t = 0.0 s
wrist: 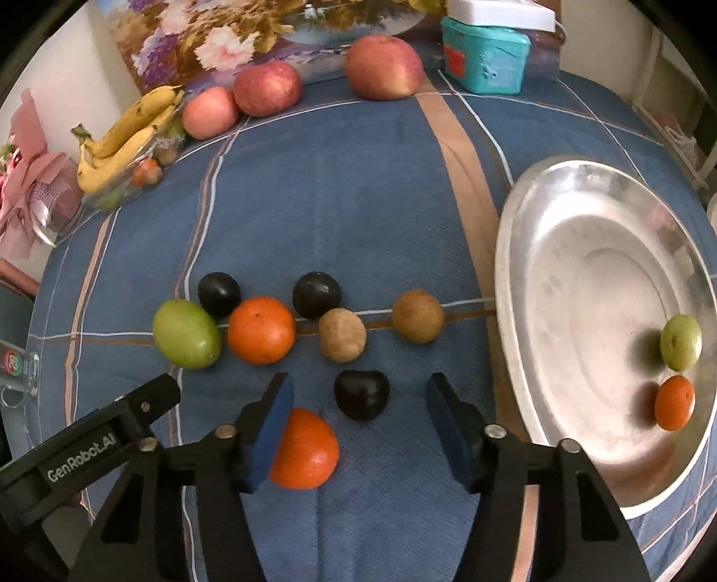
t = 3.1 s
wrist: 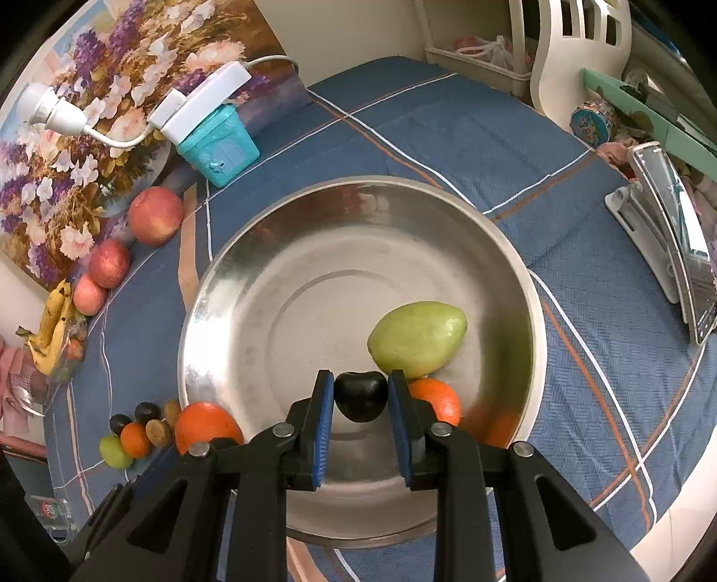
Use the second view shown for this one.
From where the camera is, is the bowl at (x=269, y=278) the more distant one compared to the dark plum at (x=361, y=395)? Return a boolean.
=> true
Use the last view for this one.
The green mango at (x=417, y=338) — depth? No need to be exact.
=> 13 centimeters
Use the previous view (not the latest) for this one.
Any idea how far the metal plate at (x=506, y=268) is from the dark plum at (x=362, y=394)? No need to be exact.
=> 8 centimeters
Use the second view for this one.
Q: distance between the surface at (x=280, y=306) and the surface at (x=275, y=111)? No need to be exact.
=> 29 centimeters
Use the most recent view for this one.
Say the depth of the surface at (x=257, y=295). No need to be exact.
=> 20 centimeters
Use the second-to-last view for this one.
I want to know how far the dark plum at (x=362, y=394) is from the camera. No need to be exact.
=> 11 centimeters
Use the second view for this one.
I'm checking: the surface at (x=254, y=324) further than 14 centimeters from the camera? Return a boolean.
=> true
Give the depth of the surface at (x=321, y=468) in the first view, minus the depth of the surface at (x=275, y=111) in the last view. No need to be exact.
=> -19 centimeters
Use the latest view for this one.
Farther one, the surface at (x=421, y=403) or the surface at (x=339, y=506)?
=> the surface at (x=339, y=506)
